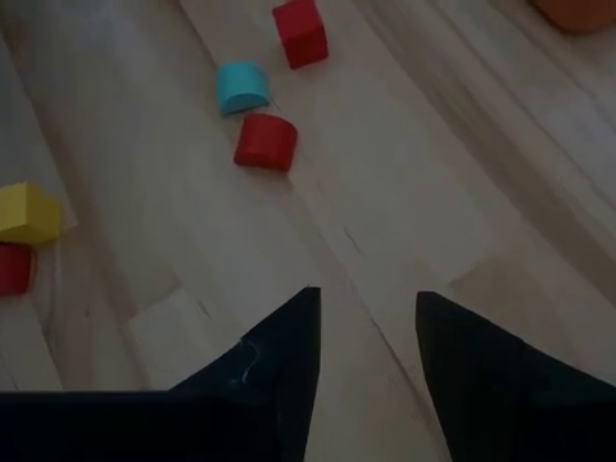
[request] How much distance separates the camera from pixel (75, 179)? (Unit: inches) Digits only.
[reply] 12.2
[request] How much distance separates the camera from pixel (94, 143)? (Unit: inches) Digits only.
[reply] 12.4
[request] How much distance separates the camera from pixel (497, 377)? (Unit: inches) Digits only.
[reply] 2.5
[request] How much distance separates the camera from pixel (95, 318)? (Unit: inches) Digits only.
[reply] 10.8
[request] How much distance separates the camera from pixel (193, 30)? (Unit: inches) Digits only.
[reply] 13.2
